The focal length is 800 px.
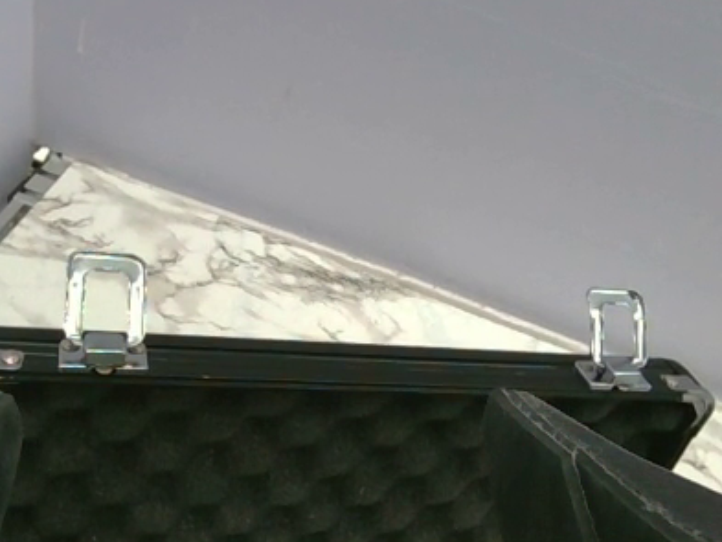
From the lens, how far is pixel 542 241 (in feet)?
2.167

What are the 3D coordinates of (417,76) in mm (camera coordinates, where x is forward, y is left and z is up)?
(596, -40, 142)

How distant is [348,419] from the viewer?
30.1 centimetres

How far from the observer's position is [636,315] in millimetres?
324

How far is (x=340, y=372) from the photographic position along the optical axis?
0.935 ft

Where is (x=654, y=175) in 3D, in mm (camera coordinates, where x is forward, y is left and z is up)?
(605, -214, 69)

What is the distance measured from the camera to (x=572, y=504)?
107 mm

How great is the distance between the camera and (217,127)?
656mm

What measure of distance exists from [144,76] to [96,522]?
435 mm

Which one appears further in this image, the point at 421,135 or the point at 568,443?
the point at 421,135

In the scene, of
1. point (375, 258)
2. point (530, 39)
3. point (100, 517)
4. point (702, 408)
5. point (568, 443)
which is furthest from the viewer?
point (375, 258)

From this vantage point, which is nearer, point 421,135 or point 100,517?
point 100,517

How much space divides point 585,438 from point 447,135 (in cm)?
51.8

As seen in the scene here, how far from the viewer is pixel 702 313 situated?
670 mm

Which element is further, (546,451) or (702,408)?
(702,408)

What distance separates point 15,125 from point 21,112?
1.3 centimetres

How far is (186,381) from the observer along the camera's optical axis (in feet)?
0.858

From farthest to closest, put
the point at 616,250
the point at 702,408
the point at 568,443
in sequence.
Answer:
the point at 616,250, the point at 702,408, the point at 568,443

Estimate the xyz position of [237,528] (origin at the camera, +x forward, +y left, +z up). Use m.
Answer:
(0.319, 0.051, -0.106)

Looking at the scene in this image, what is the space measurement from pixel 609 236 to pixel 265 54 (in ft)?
0.993

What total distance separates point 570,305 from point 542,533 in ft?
1.951

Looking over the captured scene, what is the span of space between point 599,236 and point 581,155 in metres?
0.075

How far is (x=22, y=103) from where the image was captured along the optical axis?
2.151 feet
